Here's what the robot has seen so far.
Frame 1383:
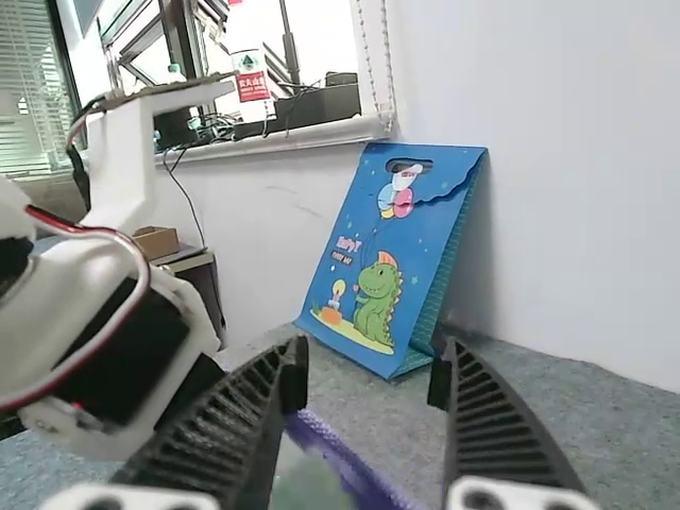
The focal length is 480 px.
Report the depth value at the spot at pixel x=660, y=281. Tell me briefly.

Estimated at 40.9 centimetres.

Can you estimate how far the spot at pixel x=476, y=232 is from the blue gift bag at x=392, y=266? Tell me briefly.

Around 10.4 centimetres, point to point.

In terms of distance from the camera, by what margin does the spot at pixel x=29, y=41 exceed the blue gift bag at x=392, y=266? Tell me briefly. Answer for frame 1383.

Roughly 172.3 centimetres farther from the camera.

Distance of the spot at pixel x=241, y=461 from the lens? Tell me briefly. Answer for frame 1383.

It's roughly 8.6 centimetres from the lens.

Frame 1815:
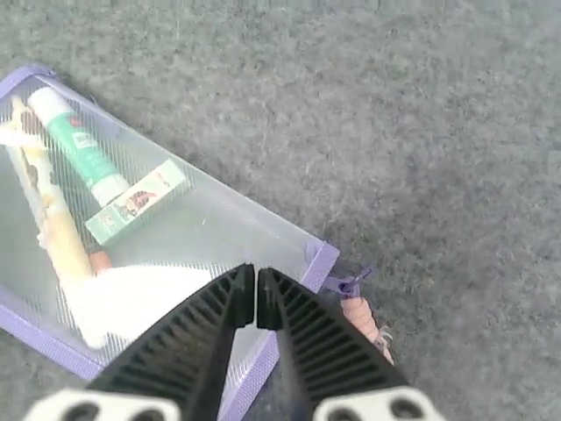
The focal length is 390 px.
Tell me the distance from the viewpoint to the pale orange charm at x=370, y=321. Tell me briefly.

Its depth is about 23.0 centimetres.

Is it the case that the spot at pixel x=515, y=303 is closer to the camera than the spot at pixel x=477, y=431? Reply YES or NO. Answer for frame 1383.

NO

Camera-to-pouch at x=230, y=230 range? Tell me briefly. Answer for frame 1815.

Estimated at 24.0 centimetres.

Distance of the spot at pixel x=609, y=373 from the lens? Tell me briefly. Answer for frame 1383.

45.2 centimetres.

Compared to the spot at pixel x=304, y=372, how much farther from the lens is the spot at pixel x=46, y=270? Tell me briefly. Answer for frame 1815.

That's about 13.7 centimetres.

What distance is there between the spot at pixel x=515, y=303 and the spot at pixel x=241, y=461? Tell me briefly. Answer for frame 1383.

Looks like 48.7 centimetres.

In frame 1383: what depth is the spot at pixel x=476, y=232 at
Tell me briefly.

About 54.3 centimetres from the camera.

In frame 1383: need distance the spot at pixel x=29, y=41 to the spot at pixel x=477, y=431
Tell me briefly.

Estimated: 285.6 centimetres.

